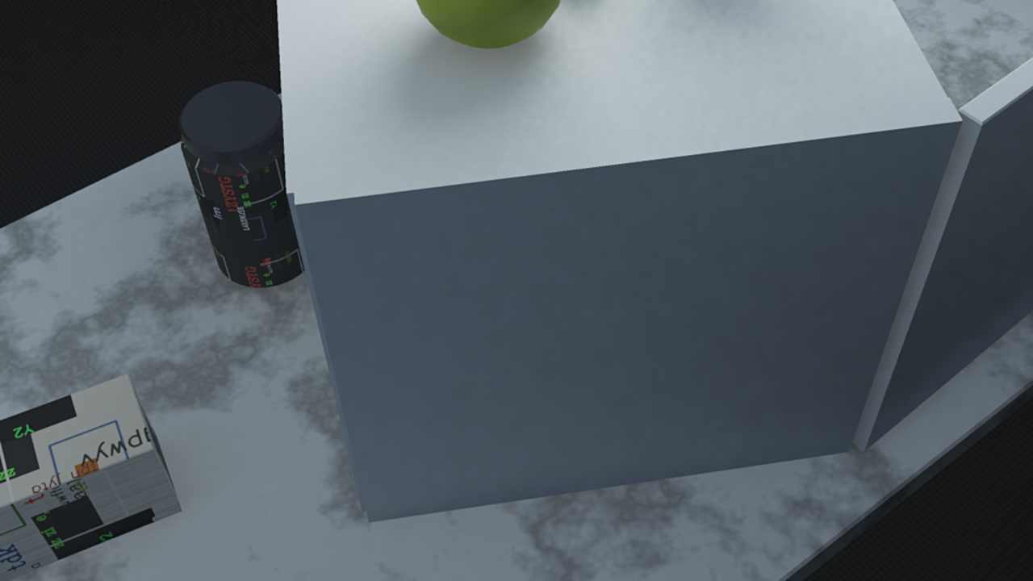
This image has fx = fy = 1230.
Estimate the camera's range to the spot at (x=593, y=112). About 59.1cm.
What's the distance from my viewpoint to the jar seen at (x=242, y=181)? About 81.3cm.
Tell me the distance between the camera and the spot at (x=370, y=391). About 67.3cm.
What's the z-distance of the spot at (x=816, y=7) from the camera? About 63.8cm.
